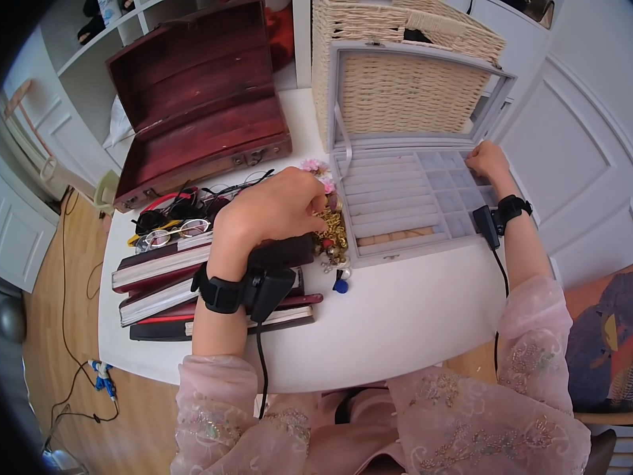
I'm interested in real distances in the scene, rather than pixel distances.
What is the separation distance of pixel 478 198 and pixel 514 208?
0.12 m

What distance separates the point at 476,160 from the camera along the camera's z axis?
0.34 metres

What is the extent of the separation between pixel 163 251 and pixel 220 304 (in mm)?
191

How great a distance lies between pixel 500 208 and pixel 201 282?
400 mm

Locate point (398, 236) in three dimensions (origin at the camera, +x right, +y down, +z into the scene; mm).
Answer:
(127, -2, 367)

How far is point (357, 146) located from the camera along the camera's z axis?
0.40 metres

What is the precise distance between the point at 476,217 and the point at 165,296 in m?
0.48

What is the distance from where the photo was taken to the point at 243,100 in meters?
0.49

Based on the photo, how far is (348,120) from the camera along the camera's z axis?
0.37 m

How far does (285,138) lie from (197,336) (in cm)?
31.2

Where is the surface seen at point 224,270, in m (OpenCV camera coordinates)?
(-0.077, 0.027, 0.192)

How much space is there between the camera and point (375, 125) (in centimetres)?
37.9

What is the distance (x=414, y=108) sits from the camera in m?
0.35

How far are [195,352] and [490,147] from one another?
53.2 cm

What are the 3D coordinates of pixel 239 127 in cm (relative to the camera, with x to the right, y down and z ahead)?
(-17.0, -23.5, 46.8)

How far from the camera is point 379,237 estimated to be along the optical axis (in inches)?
14.43

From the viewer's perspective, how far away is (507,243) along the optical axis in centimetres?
27.2

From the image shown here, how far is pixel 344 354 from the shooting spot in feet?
0.99
